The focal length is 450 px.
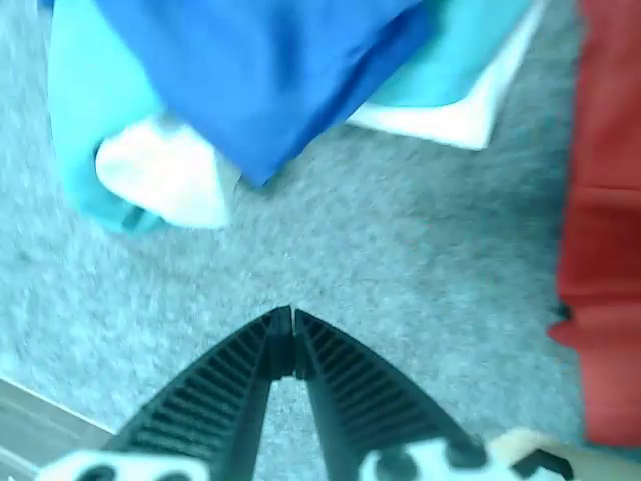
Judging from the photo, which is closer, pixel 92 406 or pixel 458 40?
pixel 458 40

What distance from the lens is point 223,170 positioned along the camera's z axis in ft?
0.541

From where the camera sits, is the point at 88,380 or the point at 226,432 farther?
the point at 88,380

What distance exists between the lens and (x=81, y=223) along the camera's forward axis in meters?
0.247

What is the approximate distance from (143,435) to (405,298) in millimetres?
140

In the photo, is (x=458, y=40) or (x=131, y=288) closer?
(x=458, y=40)

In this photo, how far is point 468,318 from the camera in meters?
0.197

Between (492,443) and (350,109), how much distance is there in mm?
155

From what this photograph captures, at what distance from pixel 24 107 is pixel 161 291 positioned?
0.419 feet

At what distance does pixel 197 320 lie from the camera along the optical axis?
23.3cm

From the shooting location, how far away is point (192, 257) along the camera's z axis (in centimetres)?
23.1

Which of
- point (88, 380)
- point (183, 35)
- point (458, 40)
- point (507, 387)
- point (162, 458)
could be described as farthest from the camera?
point (88, 380)

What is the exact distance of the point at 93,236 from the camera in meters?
0.245

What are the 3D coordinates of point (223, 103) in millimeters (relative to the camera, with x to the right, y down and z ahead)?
(-29, -42, 137)

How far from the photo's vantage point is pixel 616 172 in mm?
171

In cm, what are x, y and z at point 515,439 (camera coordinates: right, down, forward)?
(8.5, 8.5, 19.6)

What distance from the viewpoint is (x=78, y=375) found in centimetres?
25.4

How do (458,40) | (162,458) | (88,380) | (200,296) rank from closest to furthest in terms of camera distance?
(162,458)
(458,40)
(200,296)
(88,380)

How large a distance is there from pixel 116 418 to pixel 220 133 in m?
0.190

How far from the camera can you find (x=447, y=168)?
194 mm

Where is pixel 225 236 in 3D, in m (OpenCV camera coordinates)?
(-0.046, -0.002, 0.225)

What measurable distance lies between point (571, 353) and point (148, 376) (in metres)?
0.205

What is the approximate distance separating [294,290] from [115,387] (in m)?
0.119
